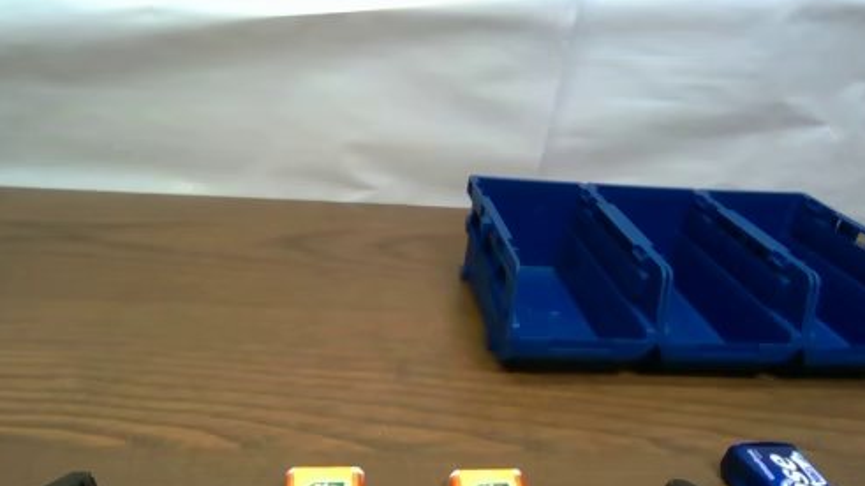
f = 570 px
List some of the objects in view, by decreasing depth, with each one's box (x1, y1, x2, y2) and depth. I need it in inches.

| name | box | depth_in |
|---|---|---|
| blue plastic bin | [462, 176, 669, 363] | 19.3 |
| blue plastic bin | [595, 185, 817, 366] | 16.3 |

